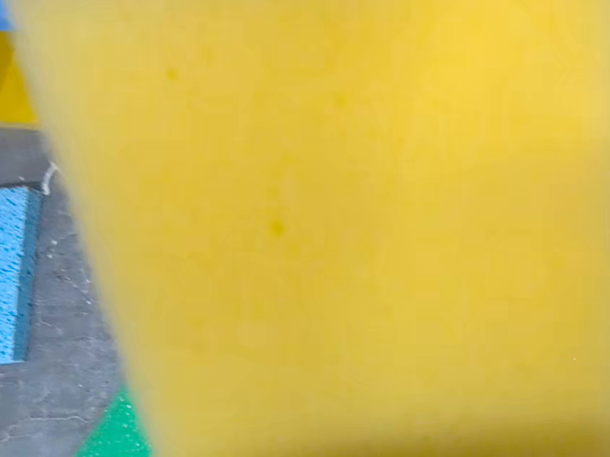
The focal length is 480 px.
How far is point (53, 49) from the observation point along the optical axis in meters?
0.062

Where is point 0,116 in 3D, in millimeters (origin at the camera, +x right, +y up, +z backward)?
(-232, 84, -442)

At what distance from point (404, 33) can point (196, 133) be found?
2.7 centimetres

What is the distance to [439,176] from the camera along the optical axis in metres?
0.058

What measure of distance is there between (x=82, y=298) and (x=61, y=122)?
0.368 metres

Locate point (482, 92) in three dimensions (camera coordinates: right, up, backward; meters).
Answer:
(0.021, 0.015, -0.055)

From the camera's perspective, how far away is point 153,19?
59mm

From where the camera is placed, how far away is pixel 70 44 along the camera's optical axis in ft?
0.201

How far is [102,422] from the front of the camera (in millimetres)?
353

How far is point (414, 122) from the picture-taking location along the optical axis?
0.057 meters

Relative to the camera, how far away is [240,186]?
0.062m

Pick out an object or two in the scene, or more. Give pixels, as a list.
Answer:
- yellow sponge (346,239)

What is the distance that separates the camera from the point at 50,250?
0.418 metres

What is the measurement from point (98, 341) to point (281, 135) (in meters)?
0.370
